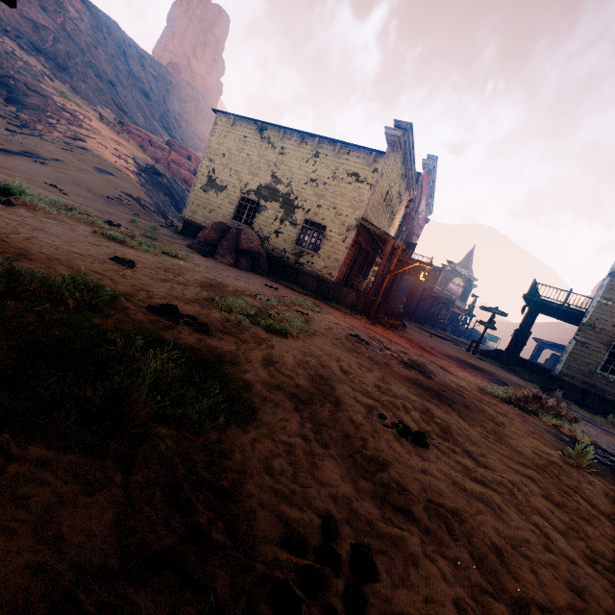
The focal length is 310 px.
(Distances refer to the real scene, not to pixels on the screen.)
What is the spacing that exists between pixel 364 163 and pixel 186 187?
2947cm

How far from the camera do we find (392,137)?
533 inches

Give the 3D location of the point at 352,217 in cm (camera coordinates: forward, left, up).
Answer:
(1438, -209, 420)

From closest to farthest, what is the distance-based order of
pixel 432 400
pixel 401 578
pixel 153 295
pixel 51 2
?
pixel 401 578
pixel 153 295
pixel 432 400
pixel 51 2

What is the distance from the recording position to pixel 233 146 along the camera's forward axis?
1673cm

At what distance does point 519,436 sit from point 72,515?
230 inches

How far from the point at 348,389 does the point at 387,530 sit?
2.06 meters

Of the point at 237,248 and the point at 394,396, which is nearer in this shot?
the point at 394,396

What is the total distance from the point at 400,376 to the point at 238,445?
445cm

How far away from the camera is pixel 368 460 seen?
97.6 inches

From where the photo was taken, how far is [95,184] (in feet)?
61.5

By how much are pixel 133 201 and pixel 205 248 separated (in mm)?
11741

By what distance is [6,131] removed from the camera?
2053cm

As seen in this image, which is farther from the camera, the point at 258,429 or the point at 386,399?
the point at 386,399

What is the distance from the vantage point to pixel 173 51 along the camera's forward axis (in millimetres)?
78438

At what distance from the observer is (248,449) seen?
200 cm

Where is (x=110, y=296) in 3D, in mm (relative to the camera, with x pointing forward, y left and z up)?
(3170, 2036, 114)

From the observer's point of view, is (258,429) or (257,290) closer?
(258,429)

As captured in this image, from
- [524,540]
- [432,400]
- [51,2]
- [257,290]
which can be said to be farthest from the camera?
[51,2]

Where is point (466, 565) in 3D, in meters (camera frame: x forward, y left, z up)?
(1.77, -0.92, -1.48)

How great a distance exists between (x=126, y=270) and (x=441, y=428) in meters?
5.43

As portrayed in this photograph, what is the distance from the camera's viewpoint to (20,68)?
1053 inches

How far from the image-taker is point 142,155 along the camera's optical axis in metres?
31.0
